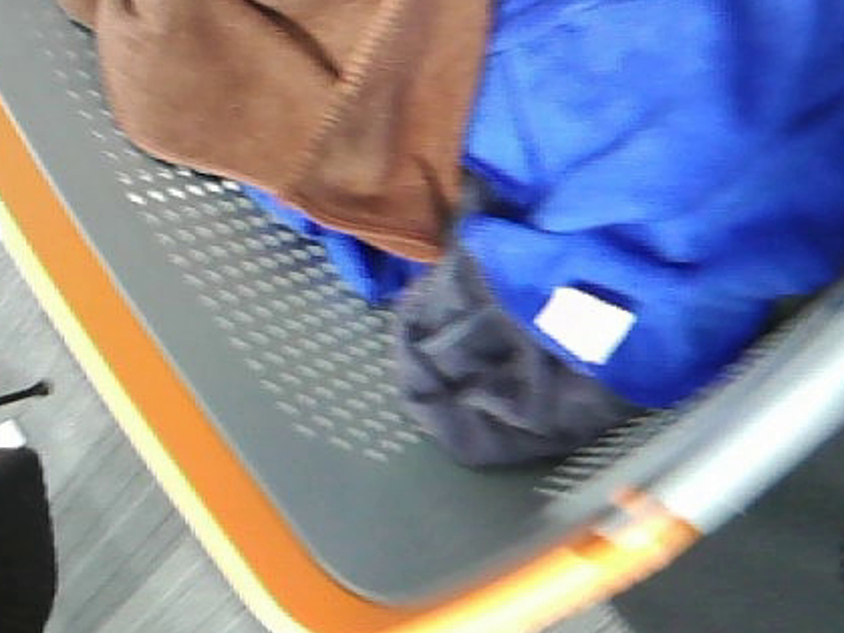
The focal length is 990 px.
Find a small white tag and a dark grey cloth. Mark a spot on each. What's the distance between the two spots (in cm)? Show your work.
Small white tag: pixel (585, 325), depth ≈ 36.0 cm
Dark grey cloth: pixel (474, 382), depth ≈ 38.6 cm
Difference across the image ≈ 4.6 cm
Depth difference = 38.6 − 36.0 = 2.6 cm
Total distance = √(difference across the image² + depth difference²) = √(4.6² + 2.6²) = 5.3 cm
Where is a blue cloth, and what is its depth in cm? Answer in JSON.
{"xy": [695, 117], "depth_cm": 31.6}
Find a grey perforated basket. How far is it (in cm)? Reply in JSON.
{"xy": [415, 581], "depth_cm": 31.4}
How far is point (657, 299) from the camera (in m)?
0.343
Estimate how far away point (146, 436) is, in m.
0.322
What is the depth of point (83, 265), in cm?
35.5
